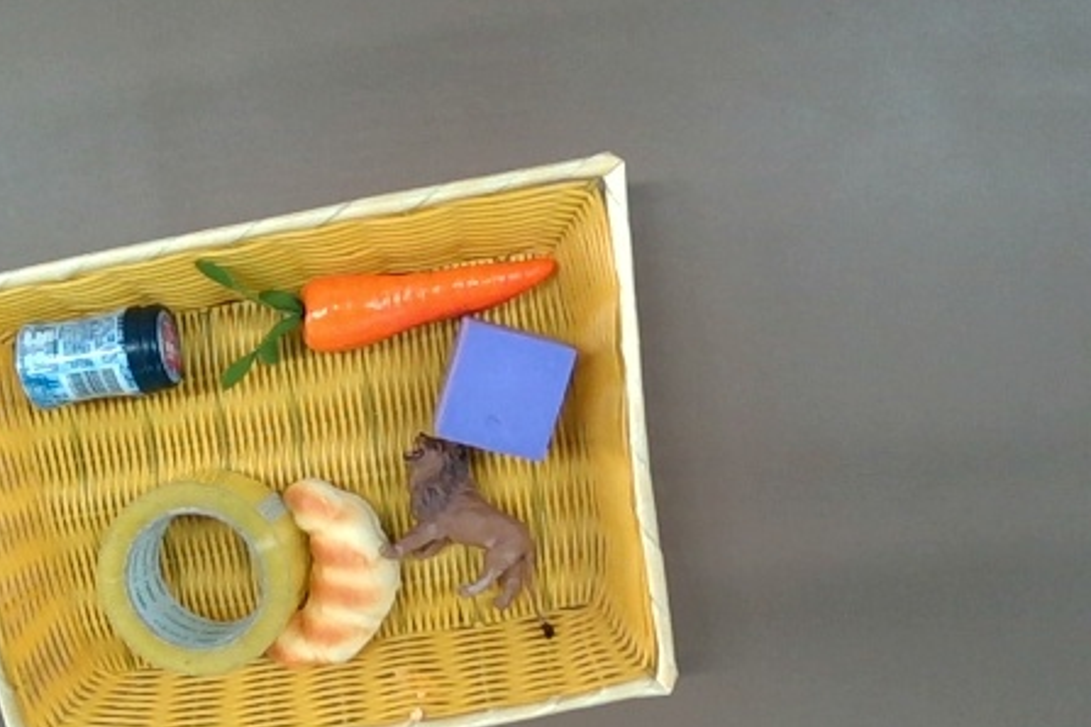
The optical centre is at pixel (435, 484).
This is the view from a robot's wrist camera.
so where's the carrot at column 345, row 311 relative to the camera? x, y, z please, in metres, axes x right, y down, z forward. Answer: (-0.049, -0.094, 0.510)
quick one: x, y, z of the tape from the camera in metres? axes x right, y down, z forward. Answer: (-0.158, 0.083, 0.547)
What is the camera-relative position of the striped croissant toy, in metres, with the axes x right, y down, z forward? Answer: (-0.045, 0.057, 0.545)
